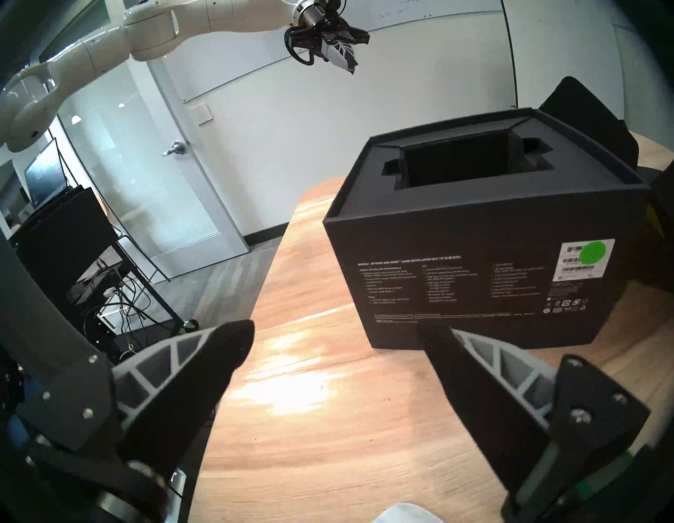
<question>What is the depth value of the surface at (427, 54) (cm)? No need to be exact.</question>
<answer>Estimated at 151cm.</answer>
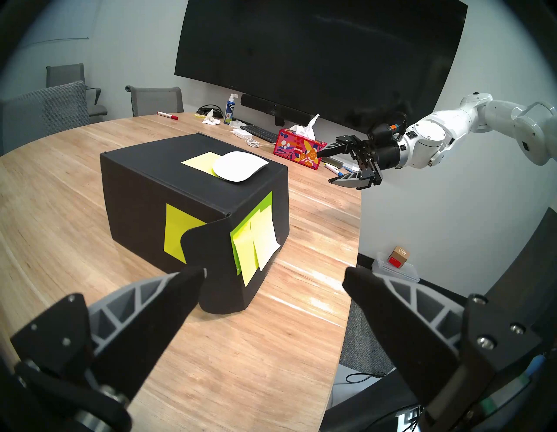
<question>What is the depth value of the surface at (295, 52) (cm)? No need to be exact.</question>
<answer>Estimated at 109cm.</answer>
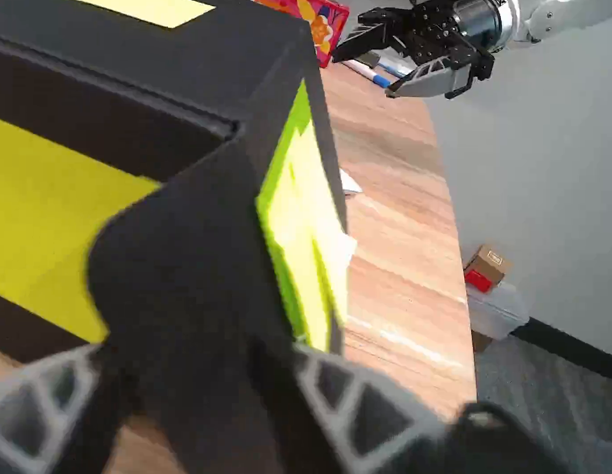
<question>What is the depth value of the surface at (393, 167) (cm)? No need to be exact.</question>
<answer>Estimated at 58cm.</answer>
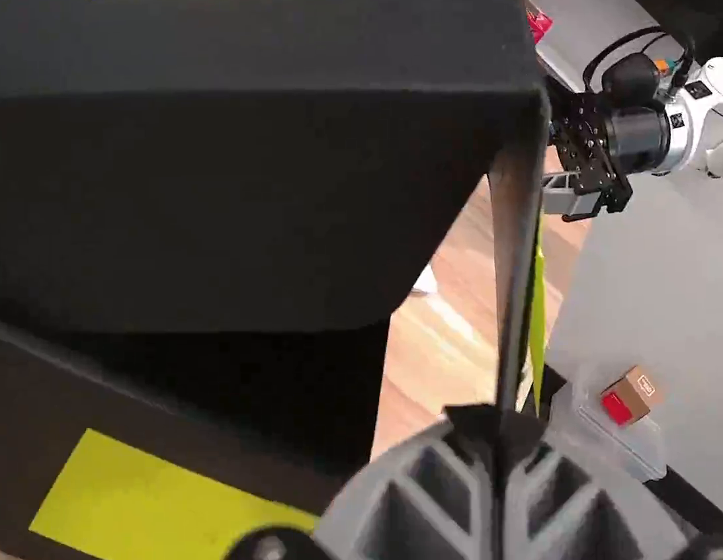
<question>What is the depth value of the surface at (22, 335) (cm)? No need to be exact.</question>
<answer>Estimated at 18cm.</answer>
